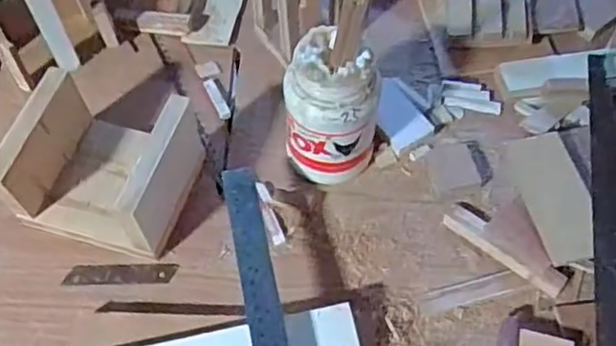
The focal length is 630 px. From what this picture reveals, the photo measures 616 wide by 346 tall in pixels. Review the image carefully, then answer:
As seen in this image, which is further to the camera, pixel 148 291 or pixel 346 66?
pixel 148 291

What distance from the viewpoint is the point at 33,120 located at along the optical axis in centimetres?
51.2

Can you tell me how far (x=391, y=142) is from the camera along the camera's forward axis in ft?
1.94

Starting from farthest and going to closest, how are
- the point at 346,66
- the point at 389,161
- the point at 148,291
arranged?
1. the point at 389,161
2. the point at 148,291
3. the point at 346,66

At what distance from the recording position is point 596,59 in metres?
0.60

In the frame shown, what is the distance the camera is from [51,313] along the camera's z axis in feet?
1.72

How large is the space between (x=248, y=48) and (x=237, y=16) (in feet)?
0.15

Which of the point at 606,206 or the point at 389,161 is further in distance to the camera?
the point at 389,161

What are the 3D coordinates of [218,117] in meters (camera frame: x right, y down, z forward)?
(-0.087, -0.055, 0.618)

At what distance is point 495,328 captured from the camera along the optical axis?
1.682 ft

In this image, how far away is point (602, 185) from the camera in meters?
0.54

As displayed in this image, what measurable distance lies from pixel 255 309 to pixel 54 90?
0.816 feet

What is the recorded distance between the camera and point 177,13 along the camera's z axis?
0.66m

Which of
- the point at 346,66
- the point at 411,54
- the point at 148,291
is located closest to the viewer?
the point at 346,66

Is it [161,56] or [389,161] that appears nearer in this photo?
[389,161]

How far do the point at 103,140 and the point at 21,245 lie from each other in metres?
0.12

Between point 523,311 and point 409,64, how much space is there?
272 millimetres

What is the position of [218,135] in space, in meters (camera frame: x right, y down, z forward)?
(-0.086, -0.036, 0.608)

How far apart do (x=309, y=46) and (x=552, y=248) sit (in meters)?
0.26

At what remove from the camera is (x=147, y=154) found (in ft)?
1.60

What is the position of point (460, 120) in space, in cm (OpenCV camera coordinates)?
(14.9, -5.1, 61.7)

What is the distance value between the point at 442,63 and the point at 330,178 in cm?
18.1

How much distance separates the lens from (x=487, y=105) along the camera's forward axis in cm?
62.5
